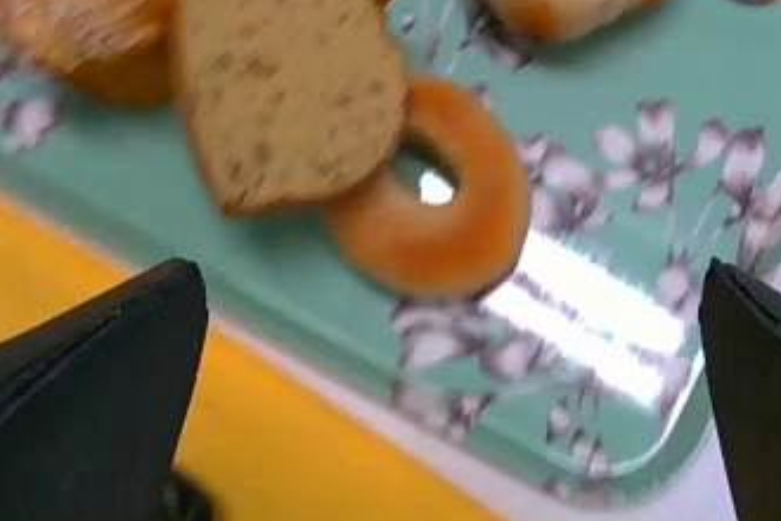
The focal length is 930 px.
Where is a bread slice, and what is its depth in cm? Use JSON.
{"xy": [287, 60], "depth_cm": 33.8}
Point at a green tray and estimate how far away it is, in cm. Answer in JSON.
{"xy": [692, 138], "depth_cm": 41.1}
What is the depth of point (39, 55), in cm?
34.7
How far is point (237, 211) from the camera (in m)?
0.33
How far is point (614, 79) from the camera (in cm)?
41.7
